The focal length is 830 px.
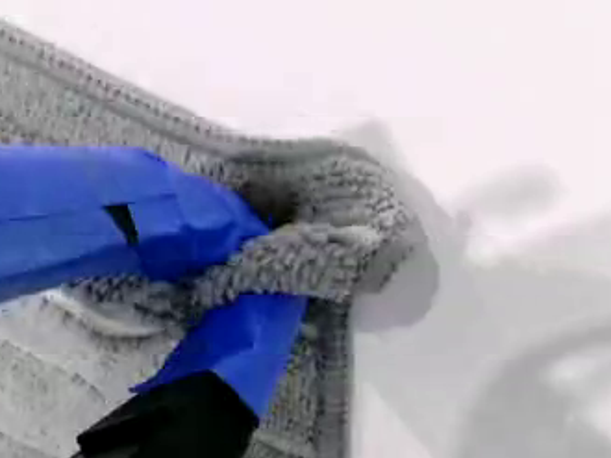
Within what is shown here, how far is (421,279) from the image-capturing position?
151mm

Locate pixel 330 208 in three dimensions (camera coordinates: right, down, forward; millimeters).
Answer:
(4, -4, 145)

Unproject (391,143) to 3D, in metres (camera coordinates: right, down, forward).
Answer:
(0.015, -0.015, 0.143)

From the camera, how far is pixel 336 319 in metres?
0.159

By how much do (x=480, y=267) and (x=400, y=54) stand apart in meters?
0.040

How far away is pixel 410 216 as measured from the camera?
5.79 inches

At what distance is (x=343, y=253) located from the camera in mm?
136

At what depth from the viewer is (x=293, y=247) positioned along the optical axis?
0.445ft

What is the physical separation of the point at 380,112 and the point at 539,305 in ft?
0.142

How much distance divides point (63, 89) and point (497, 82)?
8.2cm

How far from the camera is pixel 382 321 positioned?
0.158 m

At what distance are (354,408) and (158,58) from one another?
7.8 cm

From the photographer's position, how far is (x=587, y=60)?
124 mm

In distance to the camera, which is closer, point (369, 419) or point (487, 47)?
point (487, 47)

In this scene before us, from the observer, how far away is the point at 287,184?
0.148 meters

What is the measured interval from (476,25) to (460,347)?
5.9 centimetres

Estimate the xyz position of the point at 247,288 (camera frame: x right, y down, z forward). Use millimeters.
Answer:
(-9, 9, 134)

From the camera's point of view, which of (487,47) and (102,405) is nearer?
(487,47)

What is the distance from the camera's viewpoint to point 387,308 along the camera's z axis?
0.512 ft

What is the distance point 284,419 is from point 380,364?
0.023 m
